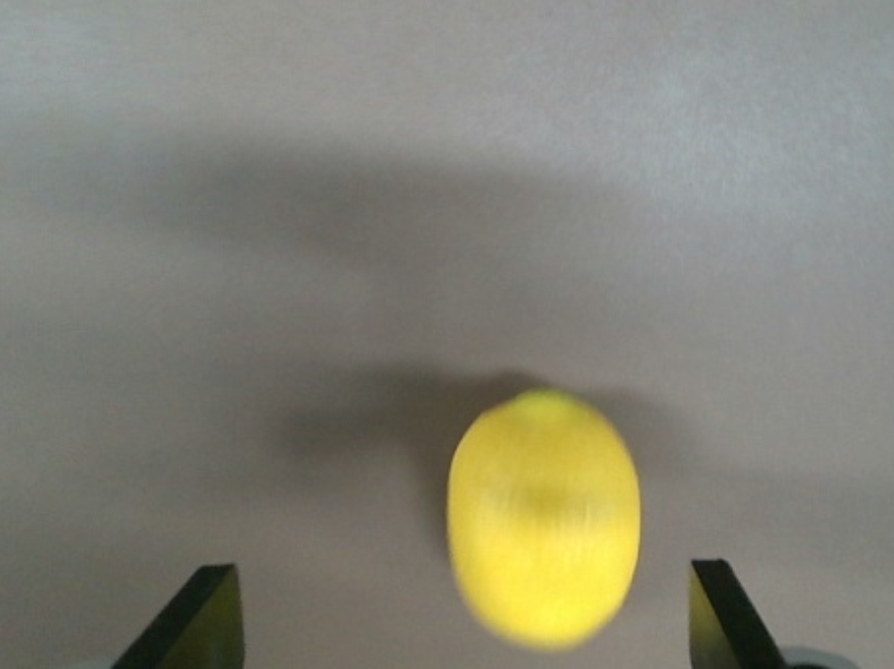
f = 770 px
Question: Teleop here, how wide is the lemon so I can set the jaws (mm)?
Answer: ~54 mm

